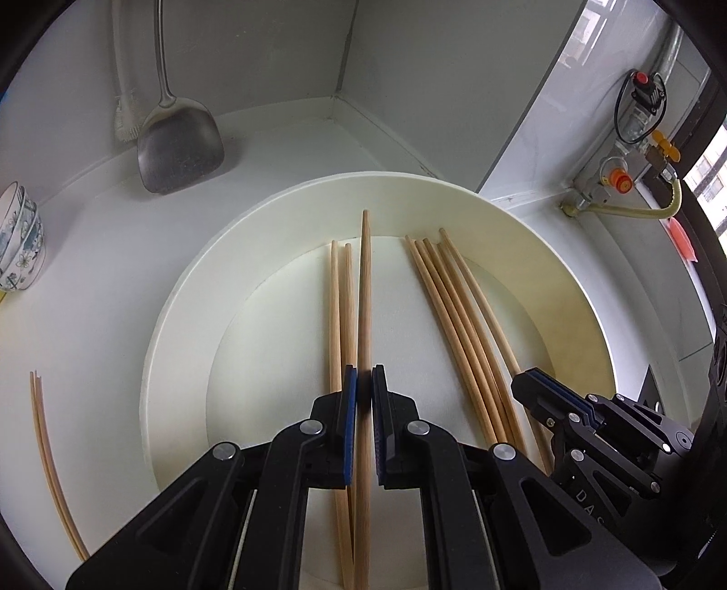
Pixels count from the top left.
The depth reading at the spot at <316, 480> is 0.07 metres.
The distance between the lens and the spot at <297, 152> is 0.29 metres.
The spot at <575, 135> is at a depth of 0.21 metres.
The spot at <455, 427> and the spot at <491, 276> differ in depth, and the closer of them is the spot at <455, 427>.
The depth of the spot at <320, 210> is 0.17 metres.
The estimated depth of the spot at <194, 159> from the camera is 0.22 metres.
